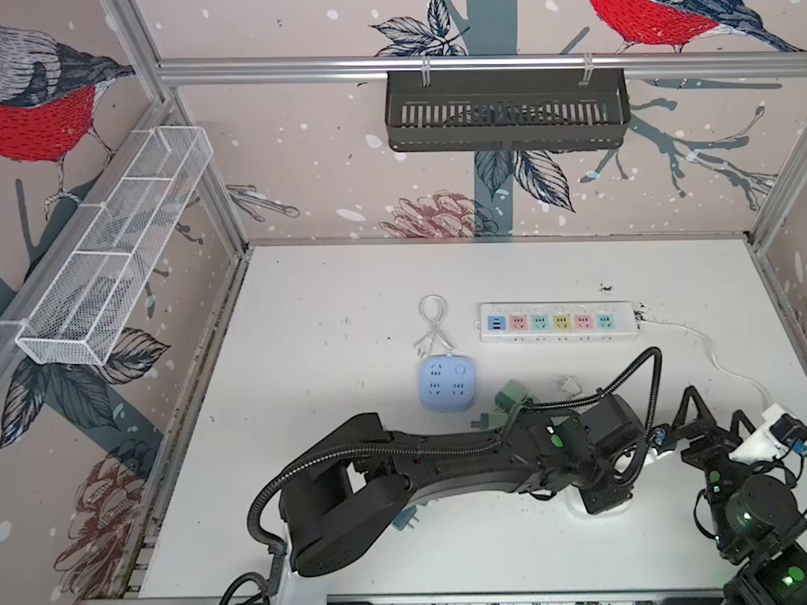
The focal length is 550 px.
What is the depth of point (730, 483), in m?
0.686
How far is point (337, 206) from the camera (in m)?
1.213
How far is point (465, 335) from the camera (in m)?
1.055
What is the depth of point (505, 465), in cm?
55.3
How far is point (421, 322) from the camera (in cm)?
109.2
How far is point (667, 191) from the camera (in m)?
1.190
